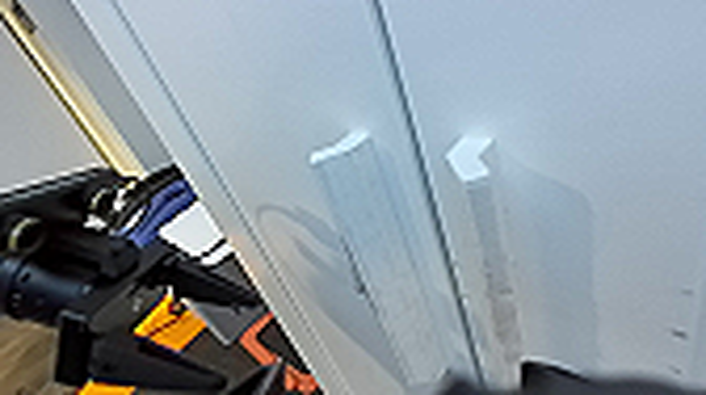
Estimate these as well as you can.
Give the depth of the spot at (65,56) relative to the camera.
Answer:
139.0 cm.
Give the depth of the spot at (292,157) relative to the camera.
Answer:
26.9 cm.
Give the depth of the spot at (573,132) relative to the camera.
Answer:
12.6 cm.
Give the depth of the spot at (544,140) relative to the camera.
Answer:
13.4 cm.
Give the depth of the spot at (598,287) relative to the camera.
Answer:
15.6 cm.
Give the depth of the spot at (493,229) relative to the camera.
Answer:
14.3 cm.
